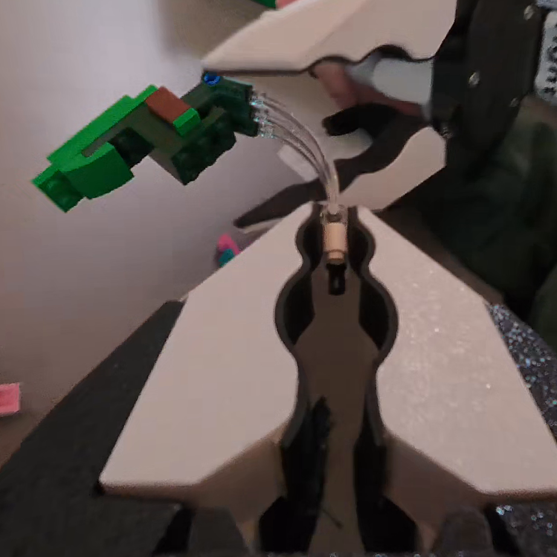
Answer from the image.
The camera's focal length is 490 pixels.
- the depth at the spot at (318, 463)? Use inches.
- roughly 7.7 in
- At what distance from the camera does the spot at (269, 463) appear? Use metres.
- roughly 0.071 m
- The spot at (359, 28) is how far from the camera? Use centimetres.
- roughly 15.3 cm
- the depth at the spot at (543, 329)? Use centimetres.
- roughly 28.0 cm
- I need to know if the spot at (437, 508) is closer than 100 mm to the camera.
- yes
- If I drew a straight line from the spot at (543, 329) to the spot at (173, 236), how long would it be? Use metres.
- roughly 0.220 m
